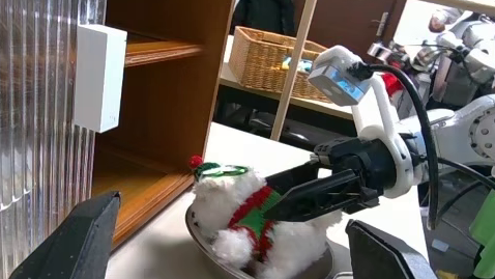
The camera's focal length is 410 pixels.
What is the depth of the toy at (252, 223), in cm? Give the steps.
Real size ≈ 11.8 cm
Endpoints: (195, 195), (319, 257)
Apparent size = sqrt((319 - 195)^2 + (257 - 195)^2) = 139 px
Distance from the camera = focal length * real size / apparent size = 410 * 11.8 / 139 = 34.8 cm
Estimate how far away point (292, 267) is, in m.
0.33
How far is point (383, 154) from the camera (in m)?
0.33
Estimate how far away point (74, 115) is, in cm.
22.4
